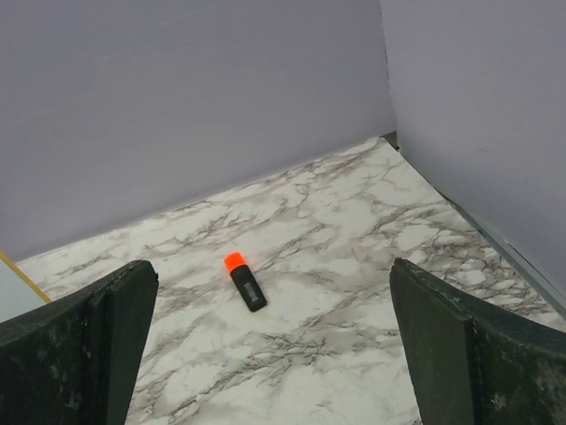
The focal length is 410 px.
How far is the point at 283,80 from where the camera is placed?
27.04 inches

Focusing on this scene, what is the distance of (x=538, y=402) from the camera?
0.060 m

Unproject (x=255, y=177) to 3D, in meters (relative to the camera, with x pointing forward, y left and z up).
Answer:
(0.764, 0.051, 0.066)

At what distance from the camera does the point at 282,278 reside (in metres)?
0.537

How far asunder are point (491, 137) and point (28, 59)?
650mm

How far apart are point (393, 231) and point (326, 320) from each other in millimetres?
165

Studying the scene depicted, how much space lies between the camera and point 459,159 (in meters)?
0.577

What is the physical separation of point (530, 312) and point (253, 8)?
0.551 metres

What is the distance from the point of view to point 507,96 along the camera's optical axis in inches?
17.03

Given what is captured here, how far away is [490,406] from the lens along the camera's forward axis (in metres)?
0.075

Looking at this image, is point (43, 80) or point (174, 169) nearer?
point (43, 80)

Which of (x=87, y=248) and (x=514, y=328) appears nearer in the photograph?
(x=514, y=328)

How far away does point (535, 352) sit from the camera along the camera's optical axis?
6.4 centimetres

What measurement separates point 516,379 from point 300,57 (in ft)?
2.196

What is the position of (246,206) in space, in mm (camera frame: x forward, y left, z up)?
(697, 62, 10)

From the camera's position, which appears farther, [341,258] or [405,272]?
[341,258]

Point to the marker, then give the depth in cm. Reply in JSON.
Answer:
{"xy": [245, 281], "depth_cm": 53.0}

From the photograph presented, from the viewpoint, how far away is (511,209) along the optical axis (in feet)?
1.612
